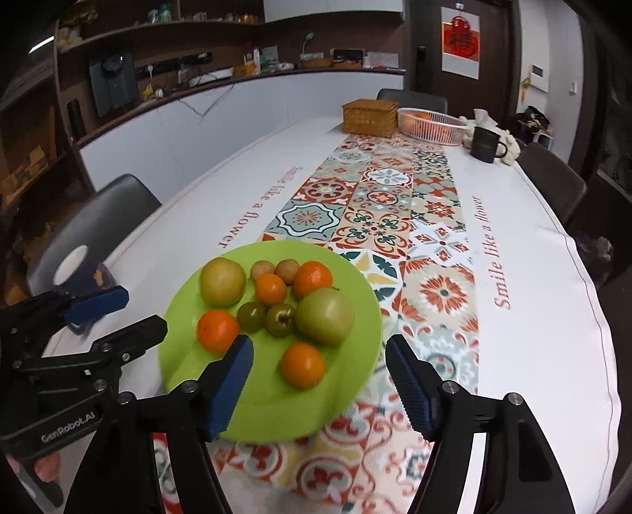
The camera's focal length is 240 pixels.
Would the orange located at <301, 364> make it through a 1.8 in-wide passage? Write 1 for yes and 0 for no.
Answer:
1
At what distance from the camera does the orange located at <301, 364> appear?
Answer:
7 in
